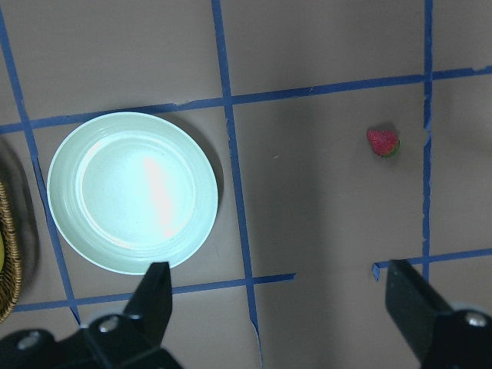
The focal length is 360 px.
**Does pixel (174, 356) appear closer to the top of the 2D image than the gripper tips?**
no

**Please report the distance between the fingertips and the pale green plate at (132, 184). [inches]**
12.7 in

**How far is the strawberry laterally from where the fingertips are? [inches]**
5.4 in to the right

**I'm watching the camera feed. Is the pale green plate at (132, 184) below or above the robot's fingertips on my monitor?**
above

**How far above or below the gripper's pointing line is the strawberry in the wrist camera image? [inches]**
1.2 in up

